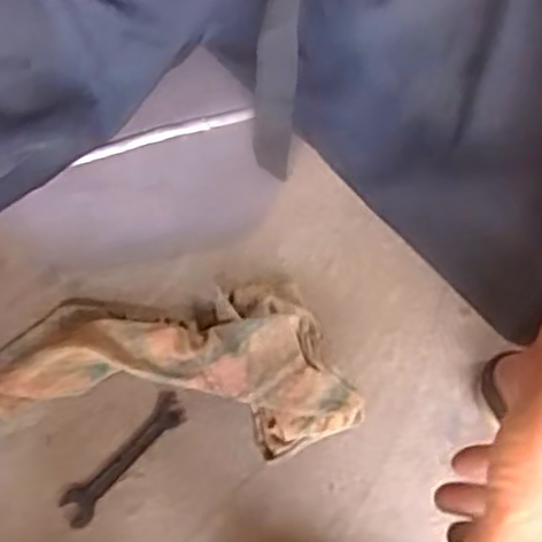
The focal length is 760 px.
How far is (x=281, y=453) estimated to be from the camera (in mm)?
749

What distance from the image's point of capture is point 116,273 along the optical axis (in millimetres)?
785

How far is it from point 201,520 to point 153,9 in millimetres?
505

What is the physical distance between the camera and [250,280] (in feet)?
2.606

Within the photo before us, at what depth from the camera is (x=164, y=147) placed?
0.496 m

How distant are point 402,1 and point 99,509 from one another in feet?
1.779

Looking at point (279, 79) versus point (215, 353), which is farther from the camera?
point (215, 353)

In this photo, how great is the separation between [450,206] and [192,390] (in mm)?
408

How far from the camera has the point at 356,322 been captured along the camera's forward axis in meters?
0.804

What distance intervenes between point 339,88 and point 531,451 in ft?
0.724

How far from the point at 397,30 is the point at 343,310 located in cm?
43.5

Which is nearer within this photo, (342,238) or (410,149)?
(410,149)

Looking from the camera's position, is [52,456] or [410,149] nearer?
[410,149]

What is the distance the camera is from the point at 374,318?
2.642ft

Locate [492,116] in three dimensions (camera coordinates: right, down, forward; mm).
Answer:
(115, -81, 396)

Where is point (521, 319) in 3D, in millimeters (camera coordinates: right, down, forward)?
(137, 25, 436)

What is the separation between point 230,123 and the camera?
0.493m

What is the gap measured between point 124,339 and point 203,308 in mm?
92

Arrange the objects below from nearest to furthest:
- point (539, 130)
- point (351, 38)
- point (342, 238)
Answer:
point (539, 130) < point (351, 38) < point (342, 238)

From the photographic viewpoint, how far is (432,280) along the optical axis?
0.808 meters

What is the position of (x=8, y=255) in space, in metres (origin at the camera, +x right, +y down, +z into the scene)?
(-0.275, -0.016, 0.785)

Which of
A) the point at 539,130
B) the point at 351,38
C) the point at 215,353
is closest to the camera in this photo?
the point at 539,130

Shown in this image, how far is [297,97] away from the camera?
0.452 m
